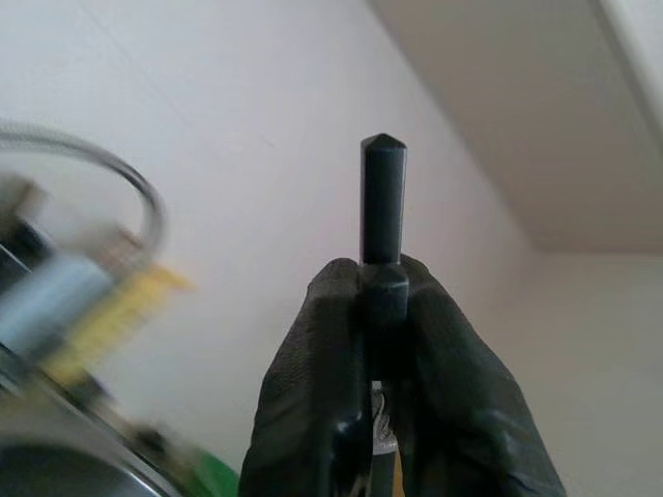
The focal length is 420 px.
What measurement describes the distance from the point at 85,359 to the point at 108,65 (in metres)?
0.398

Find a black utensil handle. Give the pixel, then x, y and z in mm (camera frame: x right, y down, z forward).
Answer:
[382, 198], at (10, -8, 76)

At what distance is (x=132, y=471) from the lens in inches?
20.12

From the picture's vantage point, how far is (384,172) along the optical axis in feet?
0.246

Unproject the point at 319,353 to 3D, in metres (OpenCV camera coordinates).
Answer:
(-0.002, 0.017, 0.063)

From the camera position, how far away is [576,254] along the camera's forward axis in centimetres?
84.3

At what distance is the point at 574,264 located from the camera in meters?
0.831

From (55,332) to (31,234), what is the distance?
4.92 inches

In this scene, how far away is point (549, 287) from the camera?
819 millimetres

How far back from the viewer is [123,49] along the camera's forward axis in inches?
22.56

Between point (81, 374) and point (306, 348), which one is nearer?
point (306, 348)

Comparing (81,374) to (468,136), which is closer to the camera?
(81,374)

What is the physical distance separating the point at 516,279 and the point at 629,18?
1.707 feet

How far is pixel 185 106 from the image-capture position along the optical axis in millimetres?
608

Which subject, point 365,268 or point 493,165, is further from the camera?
point 493,165

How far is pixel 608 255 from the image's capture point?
81.8 cm

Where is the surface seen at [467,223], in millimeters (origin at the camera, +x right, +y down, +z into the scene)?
(279, -41, 848)

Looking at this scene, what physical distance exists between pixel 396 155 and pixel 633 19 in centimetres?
56.8
